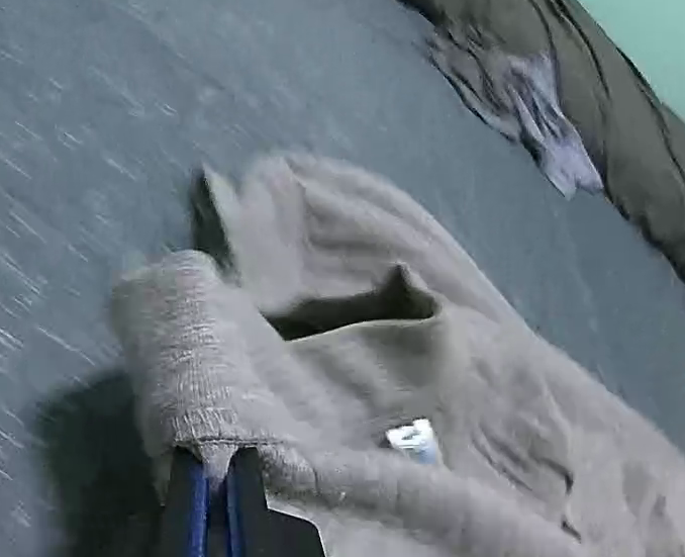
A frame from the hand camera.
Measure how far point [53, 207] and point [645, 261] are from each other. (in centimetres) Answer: Approx. 94.0 cm.
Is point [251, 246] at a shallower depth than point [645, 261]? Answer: Yes.
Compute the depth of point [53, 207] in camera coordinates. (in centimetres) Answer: Approx. 22.2 cm.
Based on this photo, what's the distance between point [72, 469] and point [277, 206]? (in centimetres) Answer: Approx. 14.8 cm.
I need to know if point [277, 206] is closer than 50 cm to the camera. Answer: Yes.
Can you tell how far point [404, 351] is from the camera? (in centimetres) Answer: Approx. 23.2 cm.
